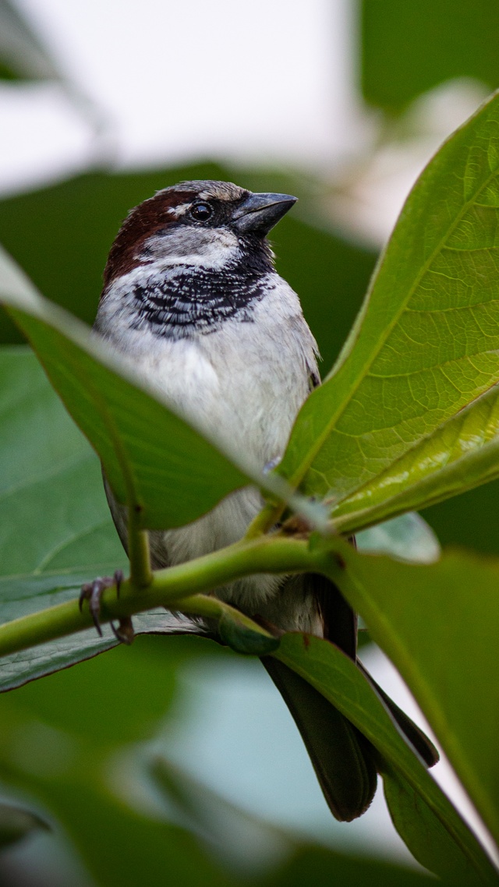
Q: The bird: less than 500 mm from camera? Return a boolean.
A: True
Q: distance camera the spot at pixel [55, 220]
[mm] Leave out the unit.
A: 303
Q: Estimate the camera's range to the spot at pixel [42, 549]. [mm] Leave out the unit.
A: 278
